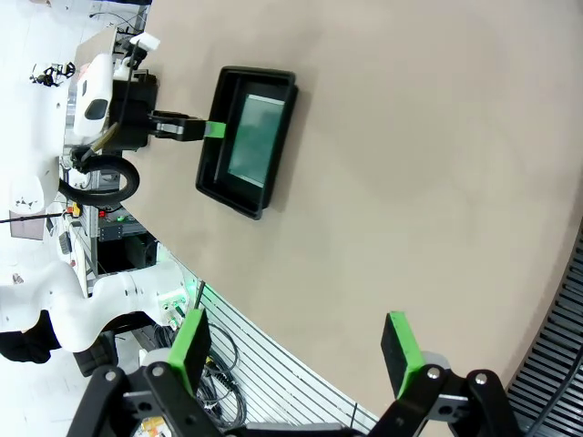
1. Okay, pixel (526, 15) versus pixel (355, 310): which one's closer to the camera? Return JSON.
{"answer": "pixel (526, 15)"}
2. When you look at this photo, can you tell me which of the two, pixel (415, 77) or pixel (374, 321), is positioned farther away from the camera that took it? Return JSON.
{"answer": "pixel (374, 321)"}
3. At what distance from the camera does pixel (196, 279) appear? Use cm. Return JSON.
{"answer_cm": 84.0}
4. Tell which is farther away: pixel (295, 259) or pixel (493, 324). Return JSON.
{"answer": "pixel (295, 259)"}
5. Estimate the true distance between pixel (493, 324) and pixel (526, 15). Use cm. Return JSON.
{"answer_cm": 30.3}
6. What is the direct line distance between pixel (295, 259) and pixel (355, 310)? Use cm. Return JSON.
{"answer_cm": 10.4}
